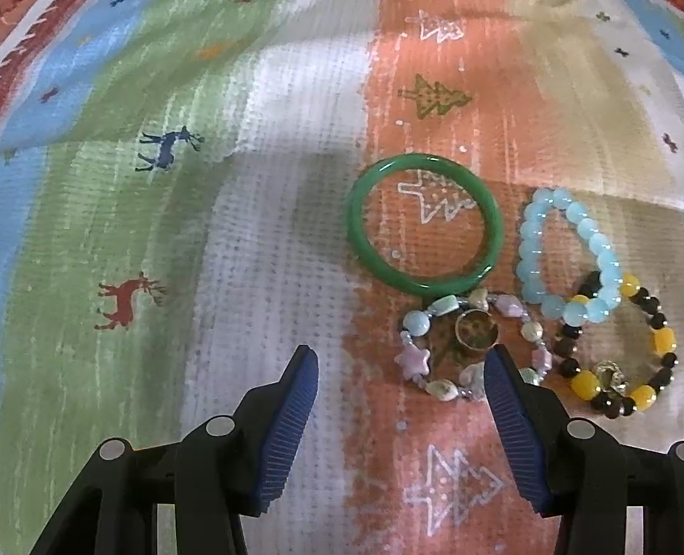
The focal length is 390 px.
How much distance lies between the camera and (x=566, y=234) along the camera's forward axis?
6.83 inches

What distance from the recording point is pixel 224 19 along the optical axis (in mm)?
221

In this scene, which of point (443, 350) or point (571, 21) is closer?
point (443, 350)

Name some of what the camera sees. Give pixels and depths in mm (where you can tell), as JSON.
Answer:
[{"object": "green bangle", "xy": [425, 224]}, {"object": "striped cloth", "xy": [204, 222], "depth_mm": 167}, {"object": "light blue bead bracelet", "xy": [570, 254]}, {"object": "pastel stone bracelet", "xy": [469, 344]}]

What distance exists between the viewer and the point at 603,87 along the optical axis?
0.217 m

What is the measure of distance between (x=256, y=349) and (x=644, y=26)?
0.516 metres

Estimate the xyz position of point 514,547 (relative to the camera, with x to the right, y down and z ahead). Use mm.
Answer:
(68, 118, 124)

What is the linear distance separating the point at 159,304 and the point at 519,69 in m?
0.258

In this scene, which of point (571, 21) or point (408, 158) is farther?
point (571, 21)

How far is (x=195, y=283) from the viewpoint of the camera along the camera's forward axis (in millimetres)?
157

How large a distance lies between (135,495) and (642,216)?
0.872 ft

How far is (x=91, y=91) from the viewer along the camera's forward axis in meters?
0.195

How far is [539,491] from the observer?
6.1 cm

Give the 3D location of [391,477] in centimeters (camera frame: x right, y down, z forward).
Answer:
(1.7, 7.8, 13.4)

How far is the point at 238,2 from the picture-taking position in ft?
0.753

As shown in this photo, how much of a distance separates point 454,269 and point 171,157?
15.1 centimetres

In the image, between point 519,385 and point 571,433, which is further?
point 519,385

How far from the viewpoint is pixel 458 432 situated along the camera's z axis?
142 millimetres
